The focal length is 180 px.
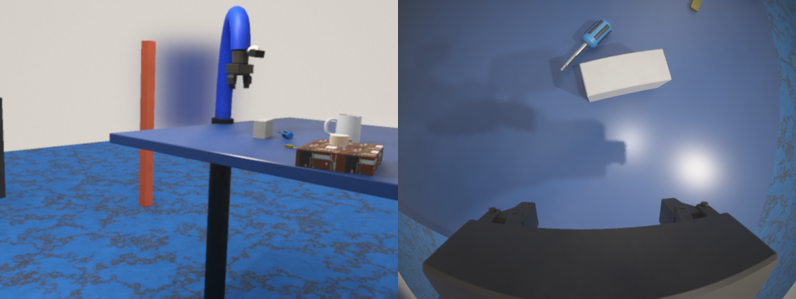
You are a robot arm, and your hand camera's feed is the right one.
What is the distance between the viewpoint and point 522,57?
9.02 inches

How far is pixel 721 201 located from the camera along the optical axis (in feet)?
0.842

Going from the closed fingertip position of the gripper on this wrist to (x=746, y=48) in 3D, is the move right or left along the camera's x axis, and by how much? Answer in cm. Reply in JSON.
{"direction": "right", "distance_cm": 27.5}

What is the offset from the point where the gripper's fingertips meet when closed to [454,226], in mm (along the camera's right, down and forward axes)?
(-307, 125, 173)

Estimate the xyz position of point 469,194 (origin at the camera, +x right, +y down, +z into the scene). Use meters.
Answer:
(-0.232, 0.082, 0.264)

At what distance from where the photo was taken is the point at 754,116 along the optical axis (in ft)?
0.763

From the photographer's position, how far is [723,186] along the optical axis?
252mm

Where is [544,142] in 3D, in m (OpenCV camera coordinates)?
(-0.074, -0.010, 0.247)

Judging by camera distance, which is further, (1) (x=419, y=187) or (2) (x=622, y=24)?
(1) (x=419, y=187)

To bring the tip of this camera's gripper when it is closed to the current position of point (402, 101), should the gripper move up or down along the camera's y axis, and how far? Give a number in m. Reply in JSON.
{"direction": "up", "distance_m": 0.155}

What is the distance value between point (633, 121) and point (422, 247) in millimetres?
2780

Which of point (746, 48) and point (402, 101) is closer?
point (746, 48)

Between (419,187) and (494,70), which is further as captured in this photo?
(419,187)

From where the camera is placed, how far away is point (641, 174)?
9.90 inches

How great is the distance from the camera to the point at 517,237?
4.6cm

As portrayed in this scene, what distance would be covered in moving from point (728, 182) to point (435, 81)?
22.49 inches

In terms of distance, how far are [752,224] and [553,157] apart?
428 mm

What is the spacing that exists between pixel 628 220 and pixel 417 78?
1.681 ft

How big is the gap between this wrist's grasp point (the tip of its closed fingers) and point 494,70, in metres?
0.261

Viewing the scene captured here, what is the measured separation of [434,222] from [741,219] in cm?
67.3

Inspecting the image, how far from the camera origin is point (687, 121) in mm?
239

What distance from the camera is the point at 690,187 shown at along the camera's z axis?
0.253m

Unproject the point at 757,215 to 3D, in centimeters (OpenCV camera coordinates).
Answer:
(34.6, 14.3, 26.2)

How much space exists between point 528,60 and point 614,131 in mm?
164

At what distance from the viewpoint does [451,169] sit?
0.258 m
